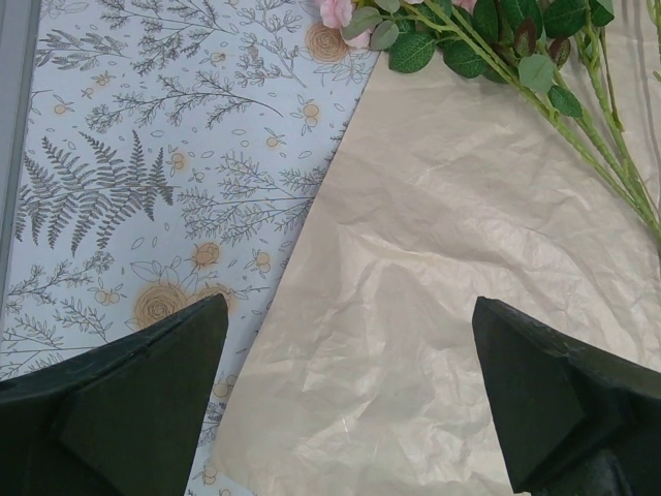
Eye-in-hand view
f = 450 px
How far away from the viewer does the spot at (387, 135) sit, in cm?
About 37.0 cm.

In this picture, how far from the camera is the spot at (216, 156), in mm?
The spot at (216, 156) sits about 370 mm away.

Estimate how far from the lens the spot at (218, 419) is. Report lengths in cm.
It's 33.9 cm away.

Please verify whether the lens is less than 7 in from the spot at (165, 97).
No

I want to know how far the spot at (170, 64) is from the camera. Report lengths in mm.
Approximately 382 mm.

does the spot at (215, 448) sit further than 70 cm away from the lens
No

